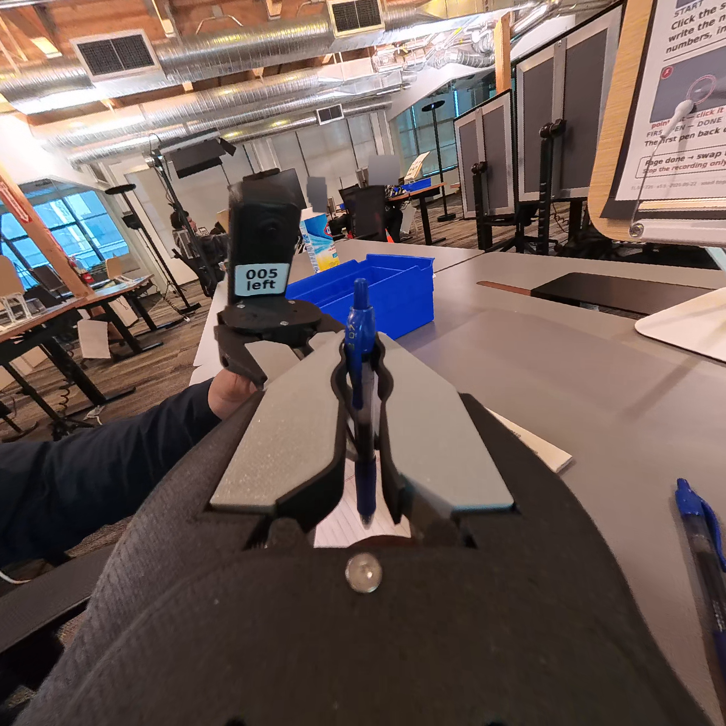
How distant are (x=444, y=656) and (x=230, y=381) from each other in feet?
0.788

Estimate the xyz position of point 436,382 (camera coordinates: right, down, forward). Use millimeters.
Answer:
(24, 6, 100)

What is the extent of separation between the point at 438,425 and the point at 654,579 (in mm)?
188

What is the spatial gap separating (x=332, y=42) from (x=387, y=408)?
528.7 centimetres

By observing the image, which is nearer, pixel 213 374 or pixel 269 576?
pixel 269 576

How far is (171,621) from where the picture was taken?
4.4 centimetres

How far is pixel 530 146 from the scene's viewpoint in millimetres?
784

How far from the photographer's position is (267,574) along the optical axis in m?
0.049

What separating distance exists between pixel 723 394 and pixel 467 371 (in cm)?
20.8

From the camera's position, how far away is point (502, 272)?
0.630m

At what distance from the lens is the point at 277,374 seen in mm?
173

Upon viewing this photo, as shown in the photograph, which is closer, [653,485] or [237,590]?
[237,590]

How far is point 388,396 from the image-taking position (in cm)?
9.7

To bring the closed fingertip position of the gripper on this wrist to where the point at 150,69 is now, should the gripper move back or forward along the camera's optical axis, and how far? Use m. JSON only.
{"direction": "forward", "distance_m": 2.951}

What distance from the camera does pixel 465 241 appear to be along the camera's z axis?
4187 millimetres

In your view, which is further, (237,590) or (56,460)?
(56,460)

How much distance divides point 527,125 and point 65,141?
22.266ft

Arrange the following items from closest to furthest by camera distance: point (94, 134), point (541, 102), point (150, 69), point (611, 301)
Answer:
point (611, 301) < point (541, 102) < point (150, 69) < point (94, 134)

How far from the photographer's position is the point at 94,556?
0.427m

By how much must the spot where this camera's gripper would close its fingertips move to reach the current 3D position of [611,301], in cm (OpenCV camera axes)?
(34.4, -7.0, 26.8)

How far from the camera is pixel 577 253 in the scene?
225.0 cm

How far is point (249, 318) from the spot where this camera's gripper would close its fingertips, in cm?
10.4

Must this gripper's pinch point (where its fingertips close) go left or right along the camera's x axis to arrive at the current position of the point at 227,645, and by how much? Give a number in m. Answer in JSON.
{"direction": "left", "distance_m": 0.018}

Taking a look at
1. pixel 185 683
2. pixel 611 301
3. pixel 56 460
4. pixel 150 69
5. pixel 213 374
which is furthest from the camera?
pixel 150 69

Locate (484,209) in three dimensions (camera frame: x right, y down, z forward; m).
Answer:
(0.419, -0.529, 1.050)

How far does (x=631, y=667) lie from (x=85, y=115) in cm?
716.3

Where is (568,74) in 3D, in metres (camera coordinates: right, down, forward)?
(0.432, -0.608, 0.641)
